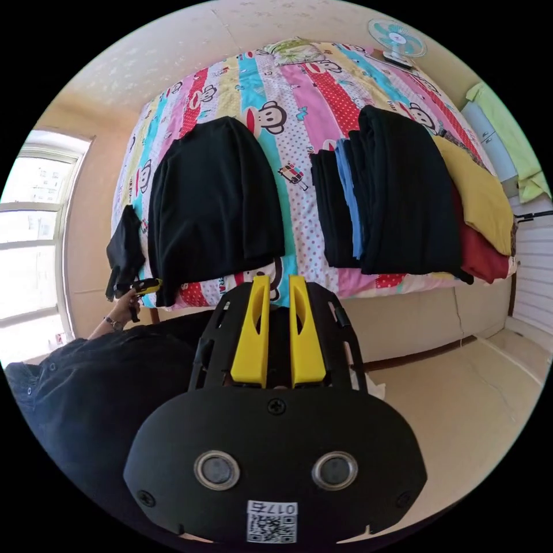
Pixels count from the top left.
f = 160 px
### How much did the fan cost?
I can't tell the fan's price from a photo.

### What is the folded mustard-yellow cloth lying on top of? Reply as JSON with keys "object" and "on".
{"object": "folded mustard-yellow cloth", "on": "red cloth"}

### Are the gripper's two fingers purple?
No, they're yellow.

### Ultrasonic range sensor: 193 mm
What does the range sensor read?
193 mm

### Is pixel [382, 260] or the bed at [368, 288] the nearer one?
Pixel [382, 260]

